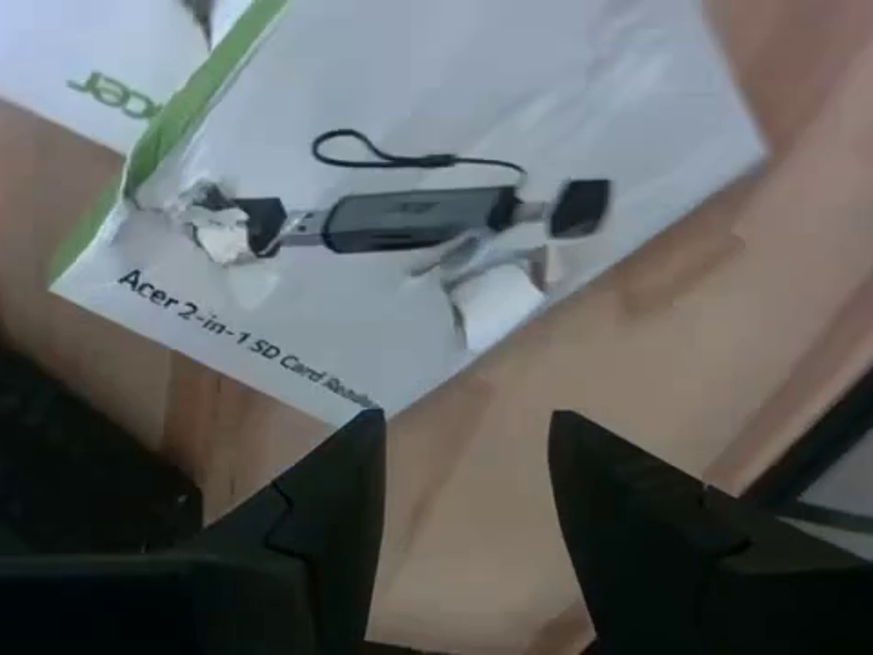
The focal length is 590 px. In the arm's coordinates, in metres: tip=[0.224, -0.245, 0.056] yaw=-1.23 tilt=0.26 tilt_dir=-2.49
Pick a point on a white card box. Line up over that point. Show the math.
White card box: pixel (430, 202)
Spot straight below the gripper: (439, 292)
Error right in the image ≈ -0.003 m
Error up in the image ≈ 0.027 m
Image right, in the arm's axes = (cos(yaw), sin(yaw)) = (cos(-1.23), sin(-1.23)) = (0.334, -0.942)
Image up, in the arm's axes = (-sin(yaw), cos(yaw)) = (0.942, 0.334)
Move = error right * image right + error up * image up = -0.003 * (0.334, -0.942) + 0.027 * (0.942, 0.334) = (0.024, 0.012) m
Goal = tip + move = (0.224, -0.245) + (0.024, 0.012) = (0.248, -0.233) m
Distance to move = sqrt(0.024^2 + 0.012^2) = 0.027 m
Already lined up (within 0.02 m)? 0.027 >= 0.02, so no
